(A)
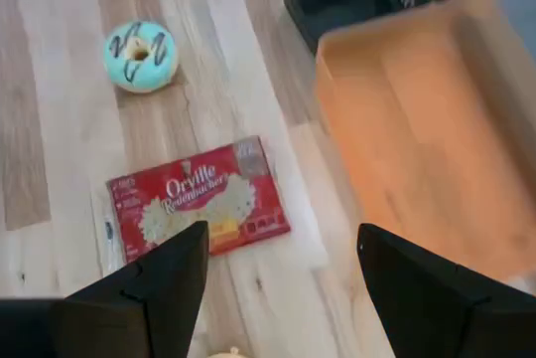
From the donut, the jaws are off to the right as seen in the photo.
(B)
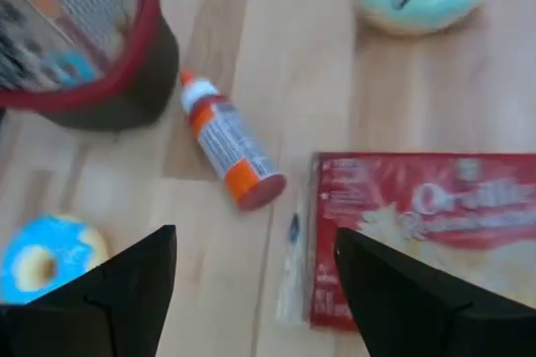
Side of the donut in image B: left.
